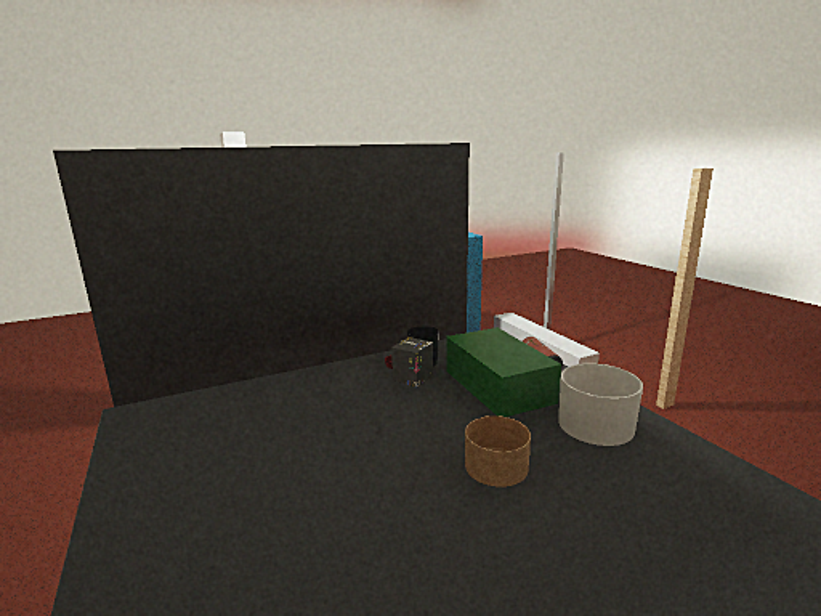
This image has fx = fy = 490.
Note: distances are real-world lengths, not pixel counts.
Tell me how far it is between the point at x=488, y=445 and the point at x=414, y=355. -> 0.292 meters
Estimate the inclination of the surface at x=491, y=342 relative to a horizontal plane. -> 0°
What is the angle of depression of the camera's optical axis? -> 18°
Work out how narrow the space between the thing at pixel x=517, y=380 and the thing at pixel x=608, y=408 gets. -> 0.025 meters
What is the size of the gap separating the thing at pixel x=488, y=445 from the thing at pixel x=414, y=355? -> 0.272 meters
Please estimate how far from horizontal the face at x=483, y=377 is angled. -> 89°
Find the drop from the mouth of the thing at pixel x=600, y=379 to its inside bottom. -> 0.093 meters
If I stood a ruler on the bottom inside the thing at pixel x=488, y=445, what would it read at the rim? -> 0.065 meters
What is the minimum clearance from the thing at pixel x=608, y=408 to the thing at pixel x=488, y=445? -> 0.125 meters
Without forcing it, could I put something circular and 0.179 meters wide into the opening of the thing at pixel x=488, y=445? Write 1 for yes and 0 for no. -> 0
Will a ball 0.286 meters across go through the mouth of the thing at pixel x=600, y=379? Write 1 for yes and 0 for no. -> 0
